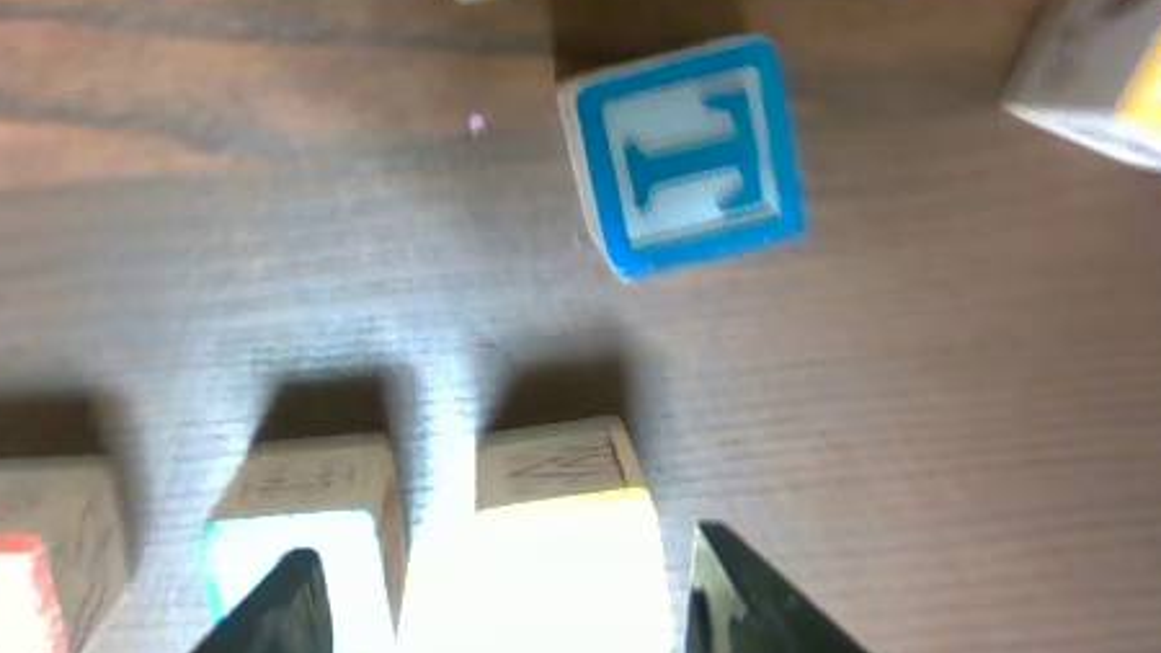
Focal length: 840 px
**Determine the physical width of the block at (x=677, y=120). [centimeters] Format: JSON**
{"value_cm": 3.1}

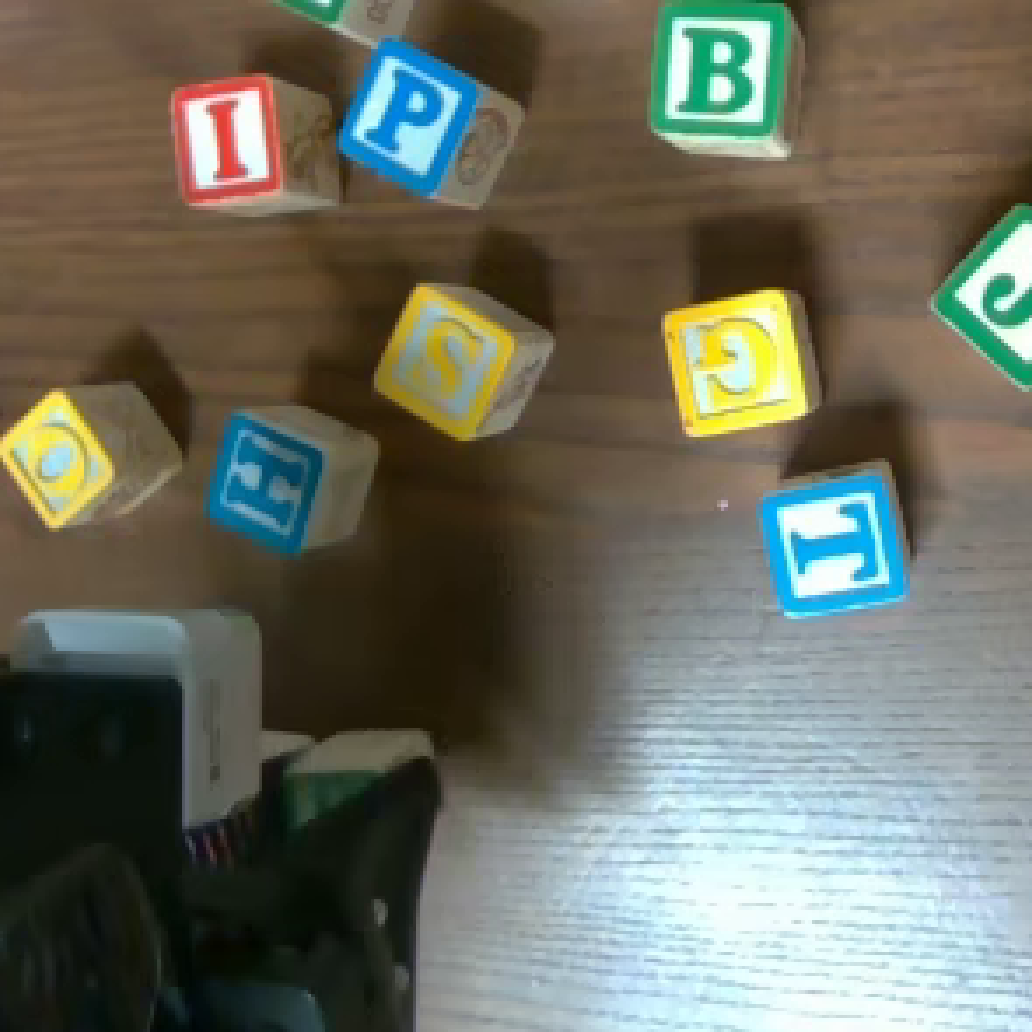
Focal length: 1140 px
**Determine the physical width of the wooden cube at (x=470, y=351). [centimeters] Format: JSON**
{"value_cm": 3.7}

